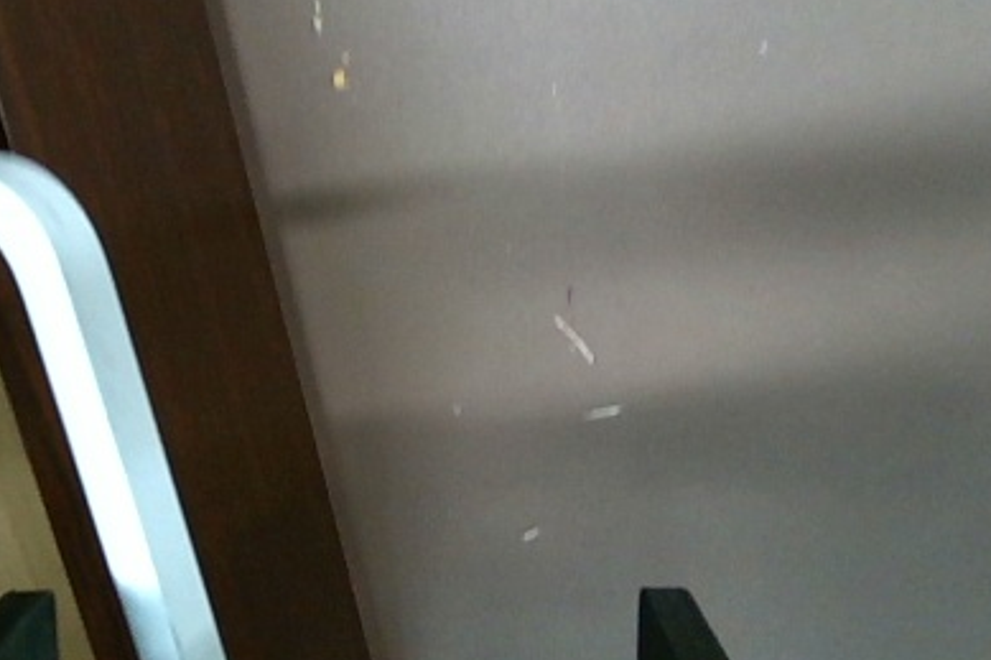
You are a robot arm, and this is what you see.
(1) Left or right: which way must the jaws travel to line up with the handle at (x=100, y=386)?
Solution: left
